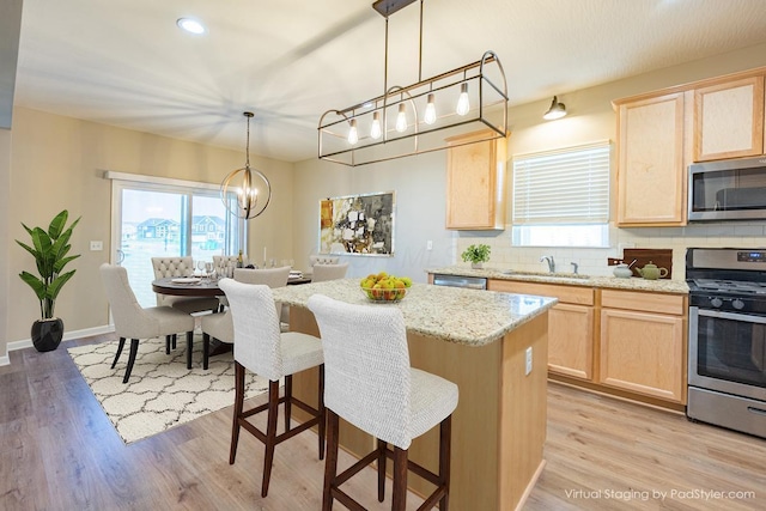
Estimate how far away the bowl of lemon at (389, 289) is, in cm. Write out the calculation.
Opposite edges: (360, 282), (405, 293)
Actual size ≈ 24.2 cm
Size in the image = sqrt((405 - 360)^2 + (293 - 282)^2) = 46 px
Focal length ≈ 360 px
Distance = focal length * actual size / size in the image = 360 * 24.2 / 46 = 189.4 cm
